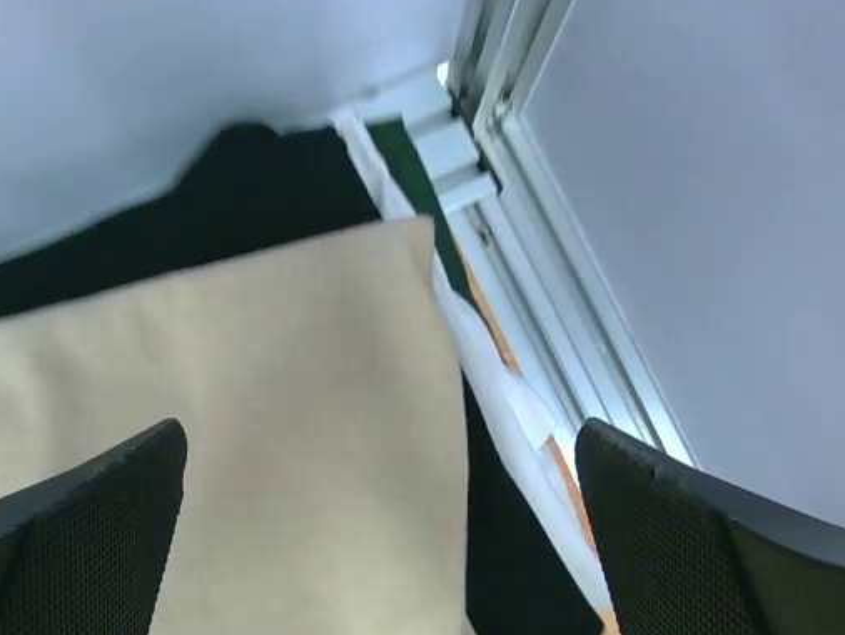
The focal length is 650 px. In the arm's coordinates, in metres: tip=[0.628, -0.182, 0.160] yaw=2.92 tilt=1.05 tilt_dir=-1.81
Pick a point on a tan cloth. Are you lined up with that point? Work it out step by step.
Tan cloth: at (311, 617)
Going straight down, the gripper lands at: (379, 450)
Offset right in the picture ≈ -0.021 m
Offset up in the picture ≈ -0.049 m
Picture right, in the arm's axes = (cos(yaw), sin(yaw)) = (cos(2.92), sin(2.92)) = (-0.976, 0.220)
Picture up, in the arm's axes = (-sin(yaw), cos(yaw)) = (-0.220, -0.976)
Move = offset right · picture right + offset up · picture up = -0.021 · (-0.976, 0.220) + (-0.049) · (-0.220, -0.976) = (0.031, 0.043) m
New position = tip + move = (0.628, -0.182) + (0.031, 0.043) = (0.659, -0.139) m
Distance to move = √(0.031² + 0.043²) = 0.053 m
Lined up (within 0.02 m)? 0.053 ≥ 0.02, so no
